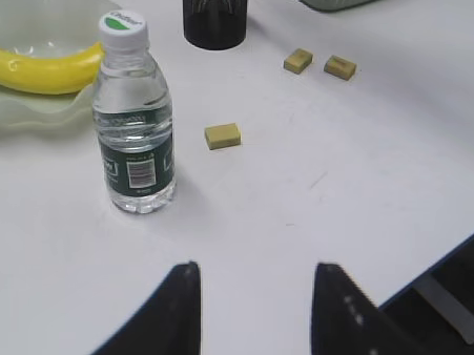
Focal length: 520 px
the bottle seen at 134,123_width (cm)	5.7
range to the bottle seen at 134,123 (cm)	36.9
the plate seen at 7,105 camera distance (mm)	461
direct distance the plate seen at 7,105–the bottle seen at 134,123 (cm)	16.1
